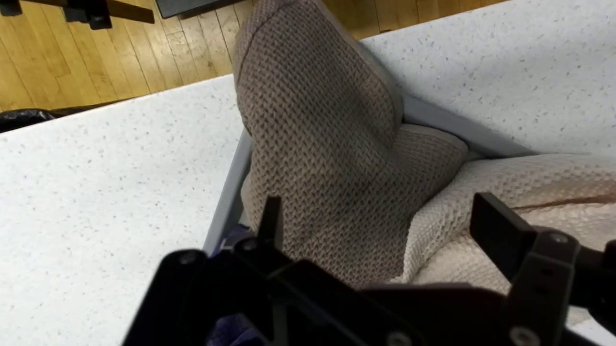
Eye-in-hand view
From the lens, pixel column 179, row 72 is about 115 cm away.
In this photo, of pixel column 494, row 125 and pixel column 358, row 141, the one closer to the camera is pixel column 358, row 141.
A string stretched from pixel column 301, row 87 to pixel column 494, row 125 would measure 16 cm.
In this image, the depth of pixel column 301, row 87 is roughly 22 cm.
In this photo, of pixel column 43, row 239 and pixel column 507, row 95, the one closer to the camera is pixel column 507, row 95.
